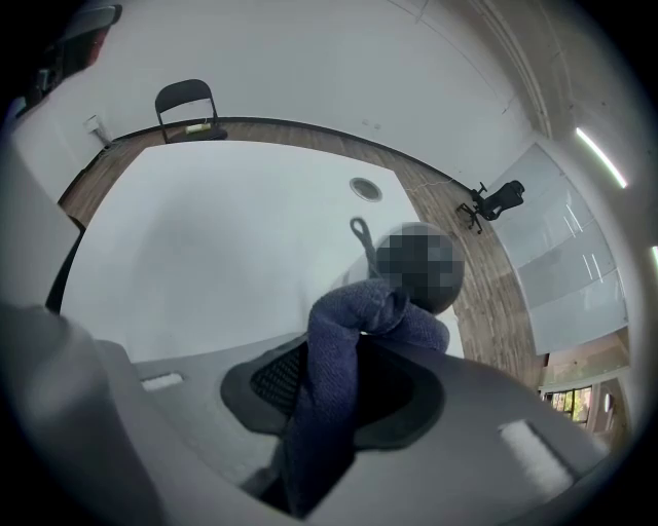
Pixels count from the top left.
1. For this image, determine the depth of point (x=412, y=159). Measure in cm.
approx. 240.2 cm
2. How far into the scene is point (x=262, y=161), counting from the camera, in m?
approx. 0.222 m
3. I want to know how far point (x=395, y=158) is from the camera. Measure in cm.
approx. 220.6 cm
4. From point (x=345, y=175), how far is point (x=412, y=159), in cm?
approx. 309.9 cm
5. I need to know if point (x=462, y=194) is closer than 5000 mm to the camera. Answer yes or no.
yes
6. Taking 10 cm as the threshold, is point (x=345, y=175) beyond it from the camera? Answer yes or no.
yes
